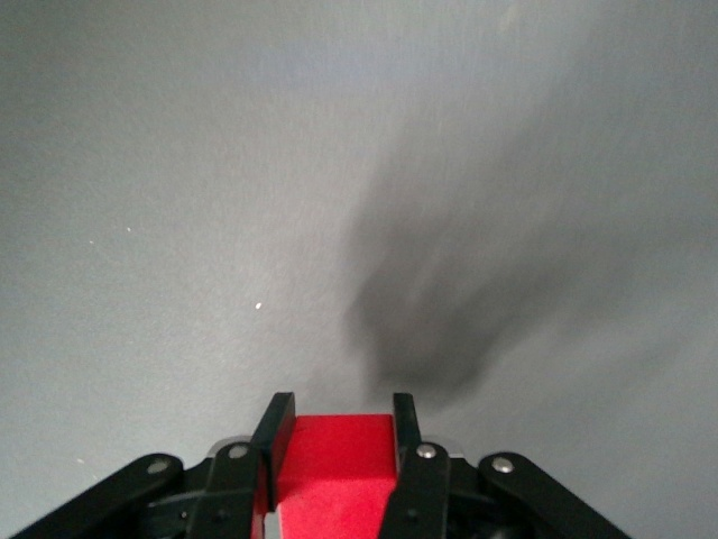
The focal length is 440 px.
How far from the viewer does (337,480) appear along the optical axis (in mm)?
127

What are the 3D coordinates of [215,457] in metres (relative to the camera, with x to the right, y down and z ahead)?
(-0.039, 0.050, 0.115)

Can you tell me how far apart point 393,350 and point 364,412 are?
3.5 cm

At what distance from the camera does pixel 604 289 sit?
0.538ft

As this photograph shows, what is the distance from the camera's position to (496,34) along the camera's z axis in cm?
14.3

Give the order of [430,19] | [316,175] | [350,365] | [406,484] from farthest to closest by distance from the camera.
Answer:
1. [350,365]
2. [316,175]
3. [430,19]
4. [406,484]

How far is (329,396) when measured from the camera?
0.197m

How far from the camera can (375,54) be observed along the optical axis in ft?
0.491

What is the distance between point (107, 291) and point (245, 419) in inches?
3.41

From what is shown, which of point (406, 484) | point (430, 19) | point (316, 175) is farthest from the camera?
point (316, 175)

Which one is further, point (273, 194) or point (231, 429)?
point (231, 429)

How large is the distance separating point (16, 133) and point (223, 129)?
0.091 metres

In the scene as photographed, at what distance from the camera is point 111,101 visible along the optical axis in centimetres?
16.8

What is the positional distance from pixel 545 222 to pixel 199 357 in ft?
0.522

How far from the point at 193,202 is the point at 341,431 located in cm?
10.7

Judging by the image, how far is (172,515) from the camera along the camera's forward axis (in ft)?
0.342

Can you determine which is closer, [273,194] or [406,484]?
[406,484]

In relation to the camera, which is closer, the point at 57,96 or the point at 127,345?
the point at 57,96

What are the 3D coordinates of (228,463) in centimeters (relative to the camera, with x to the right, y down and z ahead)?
(-3.5, 5.0, 11.2)

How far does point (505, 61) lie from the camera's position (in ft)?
0.475

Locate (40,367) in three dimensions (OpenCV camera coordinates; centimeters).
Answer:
(-16.1, 4.8, 21.5)

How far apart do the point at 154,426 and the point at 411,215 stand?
16.6cm

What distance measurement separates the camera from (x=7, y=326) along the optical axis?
210 millimetres
